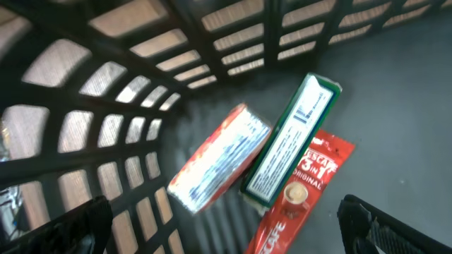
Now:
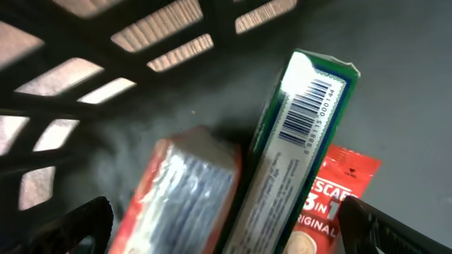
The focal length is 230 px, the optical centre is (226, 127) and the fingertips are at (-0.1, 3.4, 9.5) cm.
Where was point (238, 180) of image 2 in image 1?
[269, 136]
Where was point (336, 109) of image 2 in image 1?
[326, 106]
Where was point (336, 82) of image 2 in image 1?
[328, 92]
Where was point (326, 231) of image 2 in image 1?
[315, 185]
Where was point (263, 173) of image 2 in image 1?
[281, 136]
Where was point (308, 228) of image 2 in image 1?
[304, 181]
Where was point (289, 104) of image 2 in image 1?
[301, 101]
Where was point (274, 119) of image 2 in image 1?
[291, 108]
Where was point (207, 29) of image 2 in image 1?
[263, 56]
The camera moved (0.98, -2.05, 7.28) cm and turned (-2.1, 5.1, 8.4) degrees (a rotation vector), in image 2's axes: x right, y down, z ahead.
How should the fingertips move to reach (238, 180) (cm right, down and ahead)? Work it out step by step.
Match in image 1: (269, 136)
Lens distortion: small
Corrected for the turn = (269, 136) rotated by (2.1, -5.1, -8.4) degrees = (248, 123)
Shift in y = 123 - 180 = -57 px
Pixels from centre = 123 - 127 = -4 px
Depth = (focal length · move down - pixels from centre · move ahead) / shift = (230 · (-2.05) - (-4) · 7.28) / (-57) = (-471.5 - (-29.12)) / (-57) = -442.38 / (-57) = 7.8 cm
Right of the camera = (x - centre x) · depth / focal length = (238 - 226) · 7.8 / 230 = 0.4 cm
Down from the camera = (y - centre y) · depth / focal length = (180 - 127) · 7.8 / 230 = 1.8 cm
Offset = (right, down, depth) - fingertips = (0.4, 1.8, 7.8) - (-0.1, 3.4, 9.5) = (0.5, -1.6, -1.7) cm
If I closed now, would that point be between the fingertips? no
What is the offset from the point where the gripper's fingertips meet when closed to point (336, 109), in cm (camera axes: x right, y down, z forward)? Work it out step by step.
Match in image 1: (326, 106)
Lens distortion: small
Corrected for the turn = (326, 106) rotated by (2.1, -5.1, -8.4) degrees = (298, 86)
Shift in x = 298 - 336 = -38 px
Pixels from centre = 298 - 226 = 72 px
Depth = (focal length · move right - pixels from centre · move ahead) / shift = (230 · 0.98 - 72 · 7.28) / (-38) = (225.4 - 524.16) / (-38) = -298.76 / (-38) = 7.9 cm
Right of the camera = (x - centre x) · depth / focal length = (336 - 226) · 7.9 / 230 = 3.8 cm
Down from the camera = (y - centre y) · depth / focal length = (109 - 127) · 7.9 / 230 = -0.6 cm
Offset = (right, down, depth) - fingertips = (3.8, -0.6, 7.9) - (-0.1, 3.4, 9.5) = (3.9, -4.0, -1.6) cm
If I closed now, would that point be between the fingertips? no
